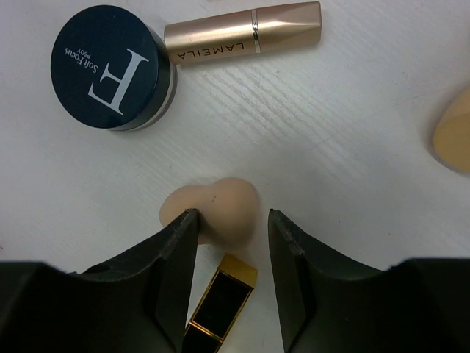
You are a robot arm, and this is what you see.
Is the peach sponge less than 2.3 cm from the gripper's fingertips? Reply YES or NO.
YES

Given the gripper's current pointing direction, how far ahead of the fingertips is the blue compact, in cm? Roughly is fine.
6 cm

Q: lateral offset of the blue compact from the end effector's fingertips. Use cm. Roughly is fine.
6 cm left

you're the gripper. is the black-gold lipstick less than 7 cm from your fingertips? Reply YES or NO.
YES

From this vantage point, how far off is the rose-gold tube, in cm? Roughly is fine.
14 cm

